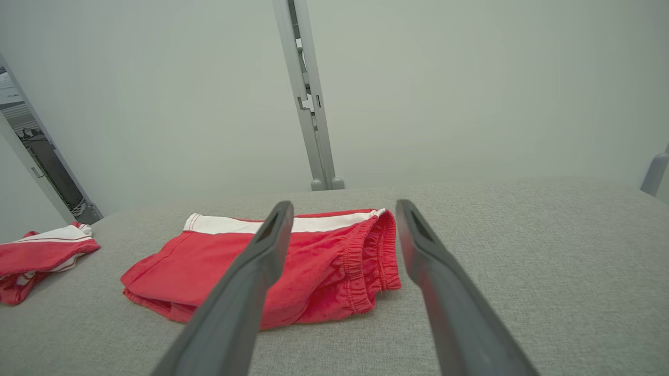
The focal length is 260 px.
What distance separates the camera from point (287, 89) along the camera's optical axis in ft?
2.39

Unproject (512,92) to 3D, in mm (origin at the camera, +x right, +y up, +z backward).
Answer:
(457, 241, -650)

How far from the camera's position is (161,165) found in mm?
907

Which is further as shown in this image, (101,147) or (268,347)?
(101,147)

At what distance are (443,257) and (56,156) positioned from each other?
4.573 feet

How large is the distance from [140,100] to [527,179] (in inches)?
40.86

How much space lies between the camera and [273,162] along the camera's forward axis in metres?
0.84

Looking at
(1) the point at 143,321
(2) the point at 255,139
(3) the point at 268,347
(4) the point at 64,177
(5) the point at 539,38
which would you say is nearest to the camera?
(3) the point at 268,347

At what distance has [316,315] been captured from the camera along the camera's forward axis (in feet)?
0.78

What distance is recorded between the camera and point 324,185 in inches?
33.84

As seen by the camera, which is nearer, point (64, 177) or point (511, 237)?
point (511, 237)

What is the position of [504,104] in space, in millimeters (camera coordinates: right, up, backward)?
(445, 216, -665)

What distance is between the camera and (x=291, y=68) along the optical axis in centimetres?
70.3

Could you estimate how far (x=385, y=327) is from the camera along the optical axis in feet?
0.76

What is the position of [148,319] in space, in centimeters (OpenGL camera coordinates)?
(-20.5, -14.6, -27.9)

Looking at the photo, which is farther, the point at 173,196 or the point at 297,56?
the point at 173,196

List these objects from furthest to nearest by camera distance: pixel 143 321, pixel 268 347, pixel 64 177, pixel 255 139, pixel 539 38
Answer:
pixel 64 177
pixel 255 139
pixel 539 38
pixel 143 321
pixel 268 347

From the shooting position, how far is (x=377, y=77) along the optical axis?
68.0 centimetres

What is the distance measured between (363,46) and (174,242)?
601 mm

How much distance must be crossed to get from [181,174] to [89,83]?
395 mm

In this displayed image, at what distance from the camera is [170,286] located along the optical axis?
28.2cm

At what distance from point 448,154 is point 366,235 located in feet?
1.94

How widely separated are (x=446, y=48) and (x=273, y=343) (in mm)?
705
